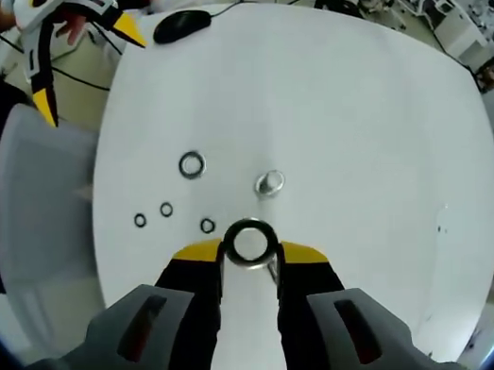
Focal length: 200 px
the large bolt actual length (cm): 4
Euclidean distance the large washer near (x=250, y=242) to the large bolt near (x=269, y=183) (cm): 7
